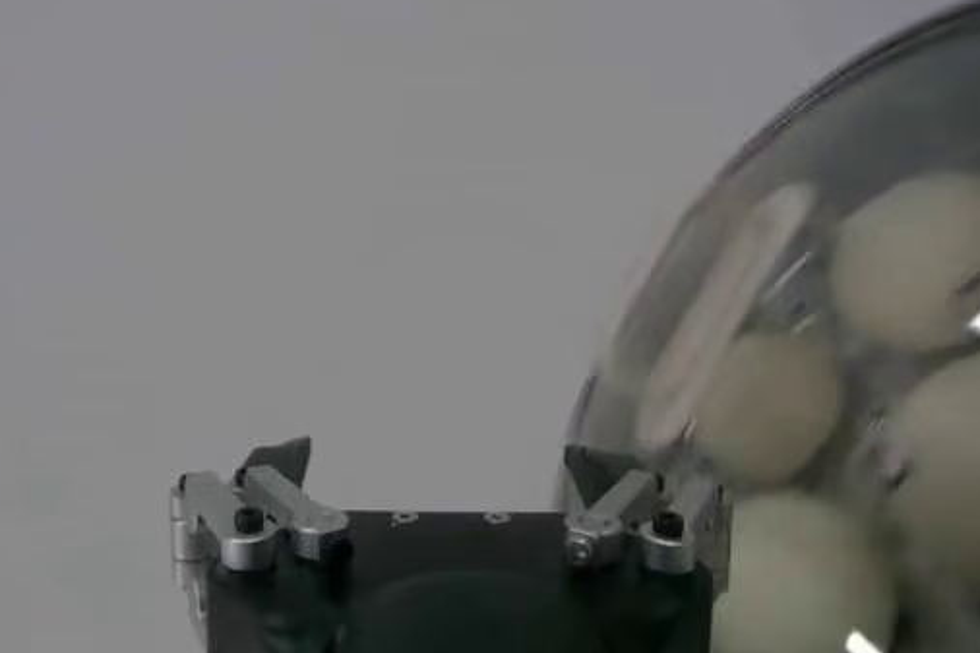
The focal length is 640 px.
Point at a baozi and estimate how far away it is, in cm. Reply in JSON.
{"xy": [775, 407], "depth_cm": 30.2}
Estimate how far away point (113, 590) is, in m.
0.514
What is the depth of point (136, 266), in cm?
51.4
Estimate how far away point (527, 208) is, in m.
0.542
